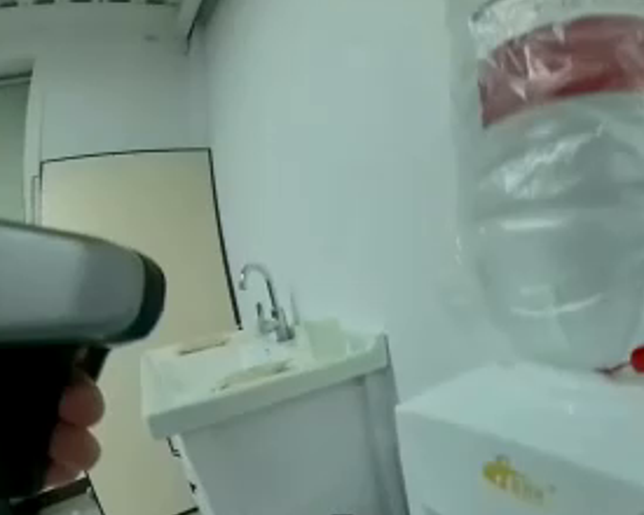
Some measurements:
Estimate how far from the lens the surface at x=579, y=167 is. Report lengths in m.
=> Roughly 0.174 meters from the viewpoint.
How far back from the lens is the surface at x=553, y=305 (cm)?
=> It's 20.3 centimeters away.
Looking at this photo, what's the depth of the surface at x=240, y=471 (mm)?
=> About 650 millimeters from the camera.
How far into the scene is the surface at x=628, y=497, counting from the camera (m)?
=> Depth: 0.106 meters.
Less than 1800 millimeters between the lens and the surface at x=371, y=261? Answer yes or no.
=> yes
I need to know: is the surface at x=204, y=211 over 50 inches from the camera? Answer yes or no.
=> yes
